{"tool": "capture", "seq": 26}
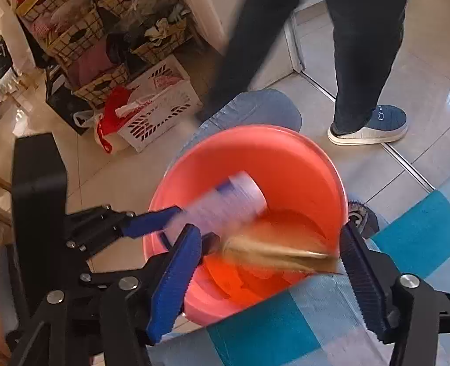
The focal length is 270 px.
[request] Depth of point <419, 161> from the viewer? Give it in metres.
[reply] About 0.678 m.
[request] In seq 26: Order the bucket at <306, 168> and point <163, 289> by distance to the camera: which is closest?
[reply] Point <163, 289>.
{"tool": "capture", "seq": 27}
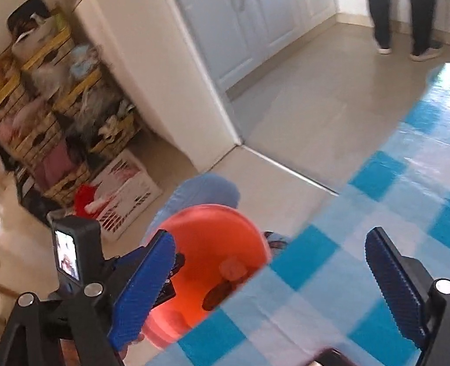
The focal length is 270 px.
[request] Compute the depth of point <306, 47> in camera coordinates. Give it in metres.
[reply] About 1.541 m.
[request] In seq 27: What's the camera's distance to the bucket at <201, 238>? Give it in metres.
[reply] About 0.441 m.
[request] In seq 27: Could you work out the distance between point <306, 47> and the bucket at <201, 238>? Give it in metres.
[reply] About 1.566 m.
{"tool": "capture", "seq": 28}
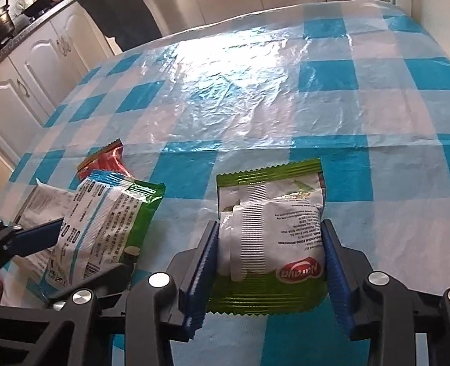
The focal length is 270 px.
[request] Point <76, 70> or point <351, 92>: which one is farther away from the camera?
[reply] Point <76, 70>.
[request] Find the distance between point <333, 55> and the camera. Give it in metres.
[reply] About 0.242 m.
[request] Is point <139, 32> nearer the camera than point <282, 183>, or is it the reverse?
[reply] Point <282, 183>.
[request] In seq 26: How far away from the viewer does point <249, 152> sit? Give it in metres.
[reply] About 0.319 m.
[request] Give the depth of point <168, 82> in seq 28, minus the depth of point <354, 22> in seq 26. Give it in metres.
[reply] -0.070 m.
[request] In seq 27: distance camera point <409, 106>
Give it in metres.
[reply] About 0.965 m.
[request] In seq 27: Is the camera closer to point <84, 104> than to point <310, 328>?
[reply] Nope.
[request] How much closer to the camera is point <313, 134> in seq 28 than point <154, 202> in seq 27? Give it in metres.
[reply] 1.027 m.
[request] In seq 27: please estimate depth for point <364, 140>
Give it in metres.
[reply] About 0.973 m.
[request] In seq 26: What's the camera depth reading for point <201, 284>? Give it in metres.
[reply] About 0.317 m.
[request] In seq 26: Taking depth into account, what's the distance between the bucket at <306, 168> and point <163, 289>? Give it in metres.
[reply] About 0.237 m.
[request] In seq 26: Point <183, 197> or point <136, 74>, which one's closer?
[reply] Point <183, 197>.
